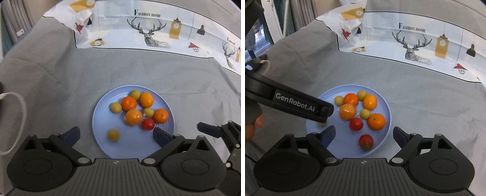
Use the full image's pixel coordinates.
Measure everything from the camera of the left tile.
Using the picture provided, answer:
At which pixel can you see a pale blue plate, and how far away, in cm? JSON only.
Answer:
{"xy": [99, 123], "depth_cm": 25.2}

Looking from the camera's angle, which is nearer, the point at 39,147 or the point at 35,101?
the point at 39,147

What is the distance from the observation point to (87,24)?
0.41 m

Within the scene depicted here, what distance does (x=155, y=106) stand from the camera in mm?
280

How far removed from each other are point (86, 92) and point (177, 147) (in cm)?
27.3

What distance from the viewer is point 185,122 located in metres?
0.27

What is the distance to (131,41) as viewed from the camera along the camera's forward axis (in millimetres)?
426

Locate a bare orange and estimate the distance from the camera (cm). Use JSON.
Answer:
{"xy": [128, 103], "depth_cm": 26.2}

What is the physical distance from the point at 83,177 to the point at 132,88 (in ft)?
0.86

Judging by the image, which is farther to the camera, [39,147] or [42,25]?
[42,25]

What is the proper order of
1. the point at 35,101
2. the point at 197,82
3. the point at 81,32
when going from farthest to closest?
the point at 81,32
the point at 197,82
the point at 35,101

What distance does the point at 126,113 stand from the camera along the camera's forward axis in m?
0.25

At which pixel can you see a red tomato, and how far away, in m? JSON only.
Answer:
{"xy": [148, 124], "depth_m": 0.241}

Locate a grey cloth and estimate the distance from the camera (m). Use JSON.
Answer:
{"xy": [60, 84], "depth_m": 0.254}

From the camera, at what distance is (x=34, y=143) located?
0.236 feet

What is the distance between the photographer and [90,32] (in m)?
0.45

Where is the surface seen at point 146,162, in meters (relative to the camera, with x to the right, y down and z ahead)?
(0.017, 0.037, 0.059)

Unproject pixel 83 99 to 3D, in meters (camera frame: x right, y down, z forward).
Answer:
(-0.092, -0.005, 0.292)

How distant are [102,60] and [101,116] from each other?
20.5cm

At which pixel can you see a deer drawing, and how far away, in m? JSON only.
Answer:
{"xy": [150, 32], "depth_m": 0.457}

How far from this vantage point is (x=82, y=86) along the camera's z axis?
1.025 ft

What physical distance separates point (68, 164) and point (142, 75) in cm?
32.9
